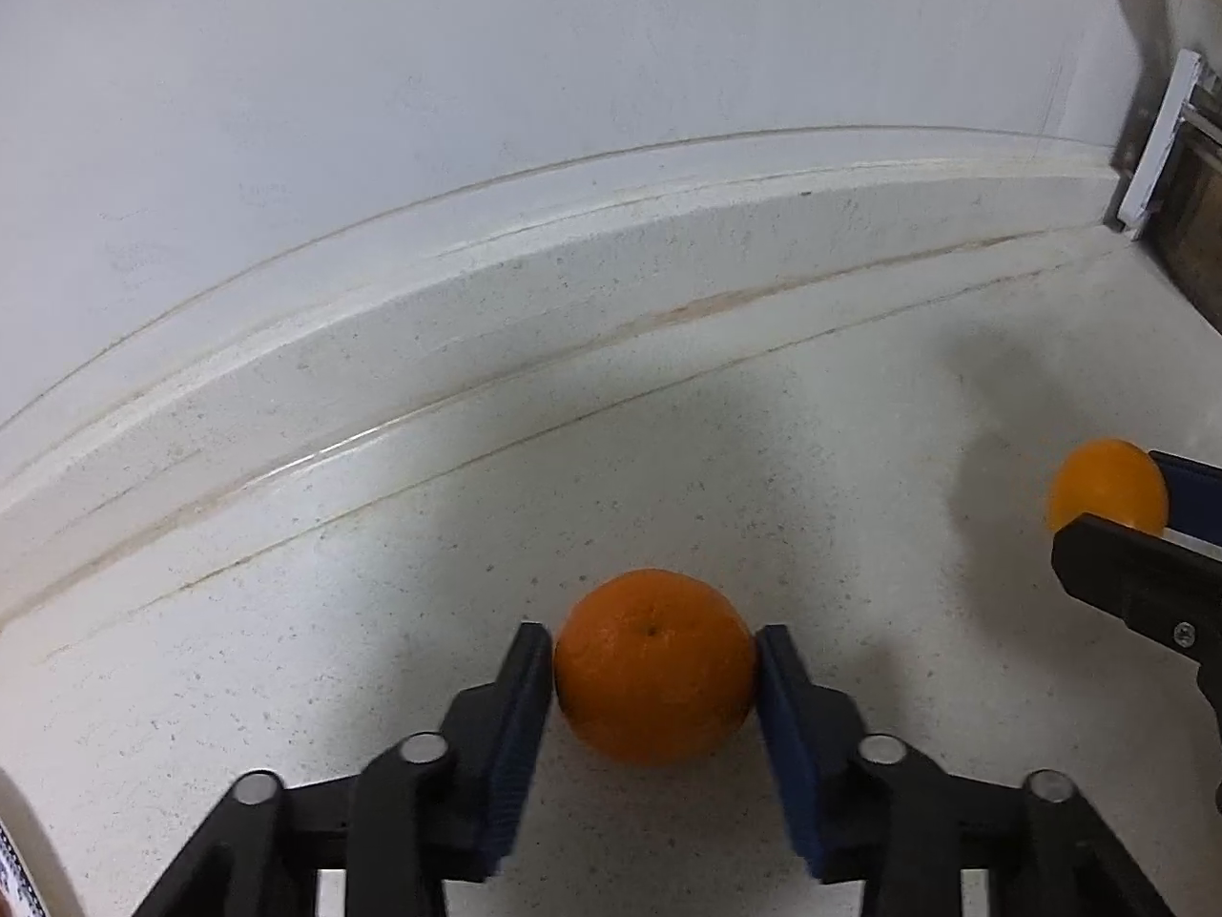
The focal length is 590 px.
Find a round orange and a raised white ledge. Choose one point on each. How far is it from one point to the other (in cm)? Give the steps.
Round orange: pixel (655, 665), depth ≈ 9.8 cm
Raised white ledge: pixel (562, 319), depth ≈ 18.0 cm
Difference across the image ≈ 9.0 cm
Depth difference = 18.0 − 9.8 = 8.2 cm
Straight-line distance = √(difference across the image² + depth difference²) = √(9.0² + 8.2²) = 12.2 cm
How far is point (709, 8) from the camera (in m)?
0.129
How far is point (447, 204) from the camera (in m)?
0.145
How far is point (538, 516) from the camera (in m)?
0.157
